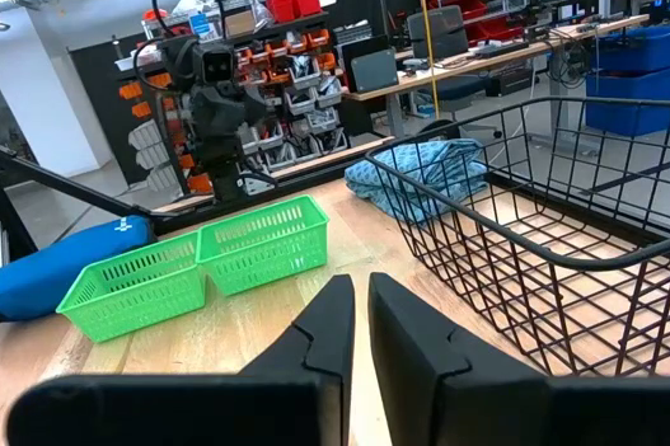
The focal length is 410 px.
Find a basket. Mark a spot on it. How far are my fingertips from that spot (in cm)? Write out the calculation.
Where the fingertips would meet: pixel (357, 289), depth ~ 10.9 cm
Basket: pixel (135, 289), depth ~ 42.4 cm
Forward = object depth - fingertip depth = 42.4 - 10.9 = 31.5 cm
Right of the fingertips ~ -20.0 cm
Down from the fingertips ~ 5.4 cm
Straight-line distance = sqrt(forward**2 + right**2 + down**2) = sqrt(31.5**2 + (-20.0)**2 + 5.4**2) = 37.7 cm
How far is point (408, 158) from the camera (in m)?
0.538
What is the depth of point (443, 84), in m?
2.990
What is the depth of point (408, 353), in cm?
7.0
